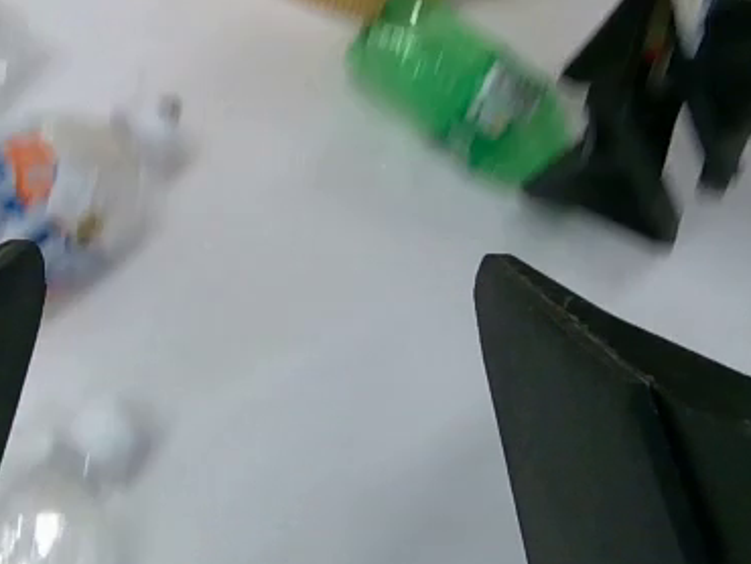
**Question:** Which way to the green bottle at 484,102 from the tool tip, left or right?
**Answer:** right

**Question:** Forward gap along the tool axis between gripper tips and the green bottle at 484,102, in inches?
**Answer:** 8 inches

